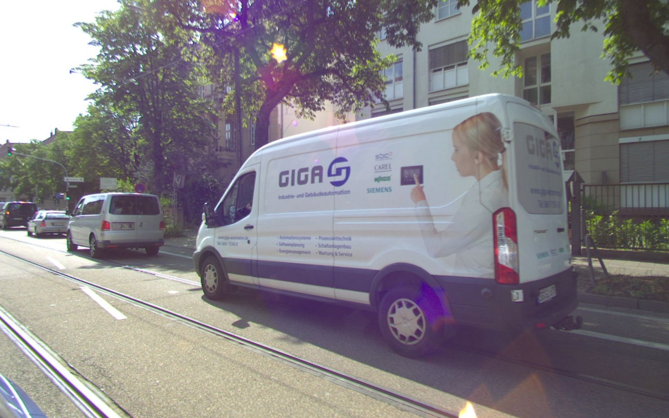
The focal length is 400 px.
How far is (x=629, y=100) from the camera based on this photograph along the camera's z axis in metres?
15.4

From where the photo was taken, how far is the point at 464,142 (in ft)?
11.9

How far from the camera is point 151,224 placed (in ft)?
40.4

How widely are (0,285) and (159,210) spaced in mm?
4856

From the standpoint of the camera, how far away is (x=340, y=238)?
4.57 metres

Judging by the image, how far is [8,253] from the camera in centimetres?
1400

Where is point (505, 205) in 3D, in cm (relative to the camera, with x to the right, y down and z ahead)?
(143, -2, 334)

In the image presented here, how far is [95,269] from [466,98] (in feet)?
32.7

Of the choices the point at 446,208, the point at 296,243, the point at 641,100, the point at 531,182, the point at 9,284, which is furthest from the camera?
the point at 641,100

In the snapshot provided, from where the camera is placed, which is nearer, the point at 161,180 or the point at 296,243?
the point at 296,243

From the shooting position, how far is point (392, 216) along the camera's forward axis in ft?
13.4

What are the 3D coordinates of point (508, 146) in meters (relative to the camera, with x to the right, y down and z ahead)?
(1.47, -0.51, 3.37)

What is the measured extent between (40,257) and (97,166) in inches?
1374

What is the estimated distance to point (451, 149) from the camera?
3700 millimetres

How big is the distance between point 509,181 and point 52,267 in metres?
11.4

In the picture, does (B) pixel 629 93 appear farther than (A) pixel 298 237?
Yes

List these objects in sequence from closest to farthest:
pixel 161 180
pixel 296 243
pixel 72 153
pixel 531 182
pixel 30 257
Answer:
pixel 531 182 → pixel 296 243 → pixel 30 257 → pixel 161 180 → pixel 72 153

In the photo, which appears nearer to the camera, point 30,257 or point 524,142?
point 524,142

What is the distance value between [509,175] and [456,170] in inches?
18.9

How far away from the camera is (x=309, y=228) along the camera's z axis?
4884mm

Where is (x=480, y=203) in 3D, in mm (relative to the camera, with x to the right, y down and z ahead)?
(1277, -51, 3495)

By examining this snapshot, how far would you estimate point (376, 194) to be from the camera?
13.9 ft

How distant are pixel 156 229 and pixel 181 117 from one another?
1211 cm
